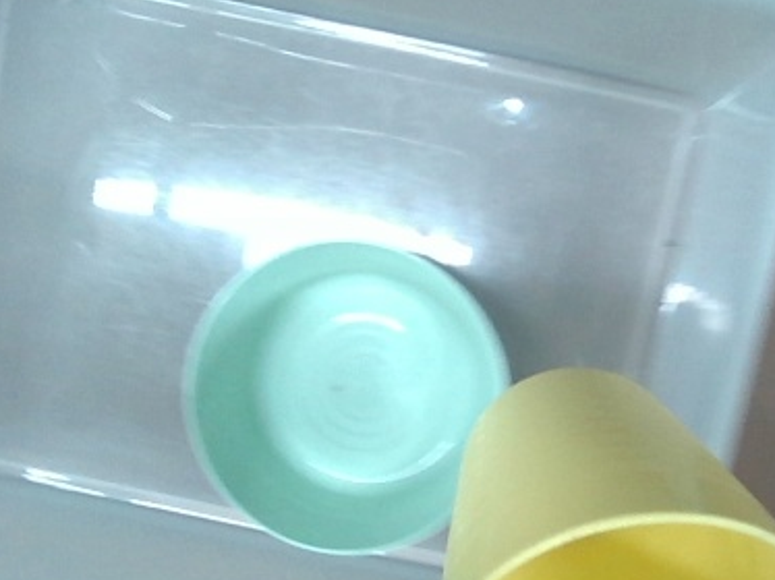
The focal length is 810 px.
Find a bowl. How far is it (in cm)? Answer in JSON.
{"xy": [340, 398], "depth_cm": 34.7}
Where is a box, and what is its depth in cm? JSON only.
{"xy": [734, 214], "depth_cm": 28.4}
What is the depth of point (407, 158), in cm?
33.3
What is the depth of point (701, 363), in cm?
28.8
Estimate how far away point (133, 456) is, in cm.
35.2
